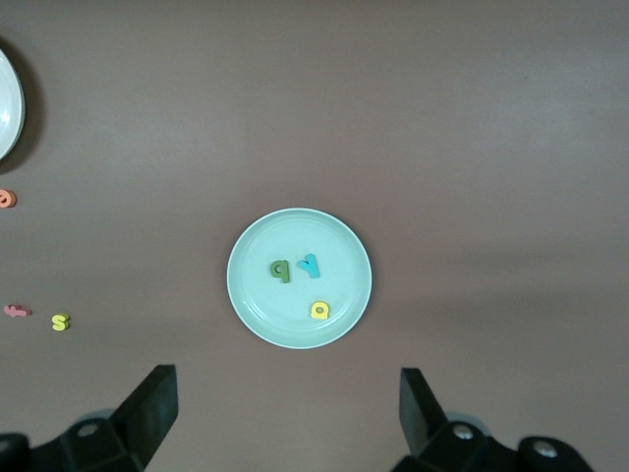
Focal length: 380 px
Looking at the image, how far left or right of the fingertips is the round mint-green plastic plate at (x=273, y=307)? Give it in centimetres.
With respect to the gripper tips, the lateral displacement of the round mint-green plastic plate at (x=273, y=307) is 4.8 centimetres left.
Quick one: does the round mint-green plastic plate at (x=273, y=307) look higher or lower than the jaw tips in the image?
The round mint-green plastic plate at (x=273, y=307) is higher in the image.
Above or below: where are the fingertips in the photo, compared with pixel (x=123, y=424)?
The fingertips appear above pixel (x=123, y=424) in the photo.
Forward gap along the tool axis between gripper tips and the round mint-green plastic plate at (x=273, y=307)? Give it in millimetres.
For the fingertips to be even with the round mint-green plastic plate at (x=273, y=307), the arm must advance 380 millimetres.
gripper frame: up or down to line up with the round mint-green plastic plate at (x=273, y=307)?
For pointing at the round mint-green plastic plate at (x=273, y=307), the required vertical shift in the end effector's frame is down.
